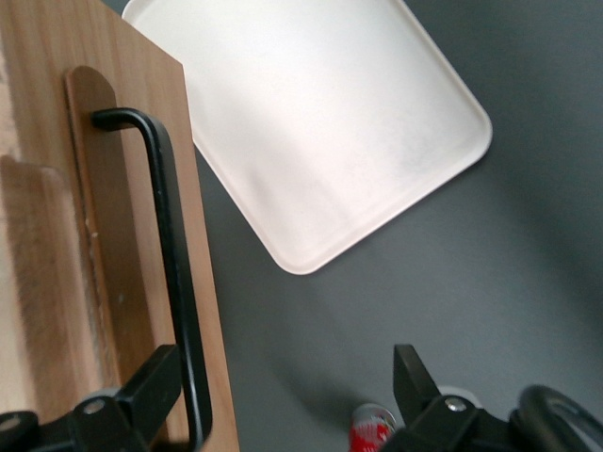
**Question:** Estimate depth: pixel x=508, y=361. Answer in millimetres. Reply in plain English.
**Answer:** Pixel x=508, y=361 has a depth from the camera of 393 millimetres.

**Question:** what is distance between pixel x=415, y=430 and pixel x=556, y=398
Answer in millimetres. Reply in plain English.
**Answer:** In the real scene, pixel x=415, y=430 and pixel x=556, y=398 are separated by 45 millimetres, point to point.

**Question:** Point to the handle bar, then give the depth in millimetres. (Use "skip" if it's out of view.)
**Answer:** x=174, y=273, 159 millimetres

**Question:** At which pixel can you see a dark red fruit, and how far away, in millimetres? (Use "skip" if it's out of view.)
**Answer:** skip

